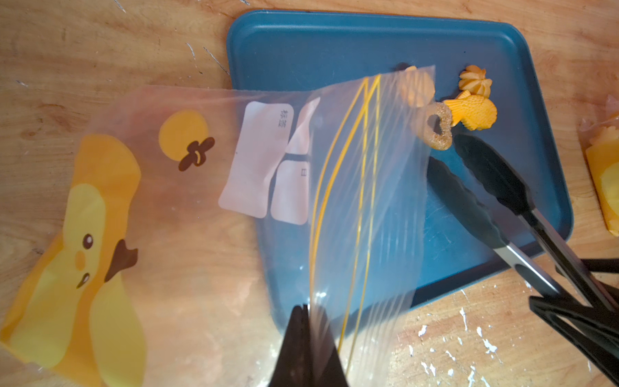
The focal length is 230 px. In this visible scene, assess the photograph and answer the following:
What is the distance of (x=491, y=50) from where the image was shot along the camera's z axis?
293 mm

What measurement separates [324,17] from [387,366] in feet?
1.02

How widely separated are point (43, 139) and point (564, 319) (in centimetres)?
43.6

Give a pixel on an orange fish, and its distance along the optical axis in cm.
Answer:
(472,113), 24.9 cm

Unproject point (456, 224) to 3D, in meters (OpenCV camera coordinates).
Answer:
(0.157, 0.031, 0.246)

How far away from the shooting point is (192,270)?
17.8 centimetres

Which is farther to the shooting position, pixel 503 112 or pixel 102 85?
pixel 503 112

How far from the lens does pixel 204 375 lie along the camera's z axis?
0.570 feet

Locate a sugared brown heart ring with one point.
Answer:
[438,131]

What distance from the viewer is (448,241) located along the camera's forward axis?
241 millimetres

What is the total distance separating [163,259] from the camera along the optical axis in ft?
0.57

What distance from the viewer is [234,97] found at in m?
0.19

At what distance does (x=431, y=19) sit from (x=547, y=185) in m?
0.25

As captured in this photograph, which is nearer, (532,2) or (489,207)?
(489,207)

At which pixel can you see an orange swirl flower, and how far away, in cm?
(474, 80), 25.9 cm

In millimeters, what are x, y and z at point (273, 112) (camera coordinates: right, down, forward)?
(-31, -65, 197)

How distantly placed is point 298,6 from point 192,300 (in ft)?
0.87

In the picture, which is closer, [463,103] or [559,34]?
[463,103]

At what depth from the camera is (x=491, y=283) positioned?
0.26m

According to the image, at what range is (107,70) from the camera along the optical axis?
17.4 centimetres

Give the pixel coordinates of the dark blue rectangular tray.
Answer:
[317,41]
